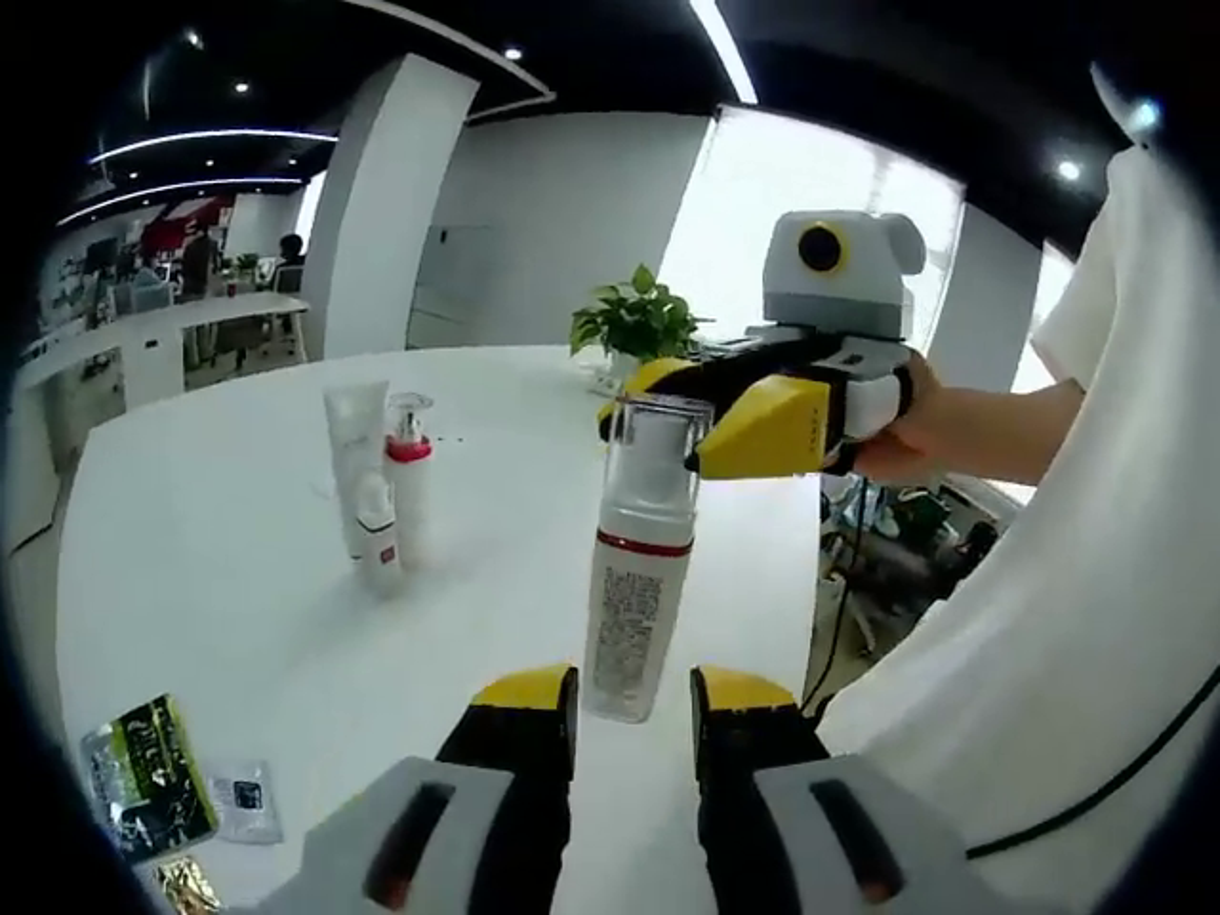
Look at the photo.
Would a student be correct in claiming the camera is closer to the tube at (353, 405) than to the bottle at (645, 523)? no
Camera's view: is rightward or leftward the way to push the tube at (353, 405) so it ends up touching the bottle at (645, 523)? rightward
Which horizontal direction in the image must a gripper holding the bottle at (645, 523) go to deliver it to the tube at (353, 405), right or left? left
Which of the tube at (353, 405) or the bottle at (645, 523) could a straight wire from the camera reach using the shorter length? the bottle
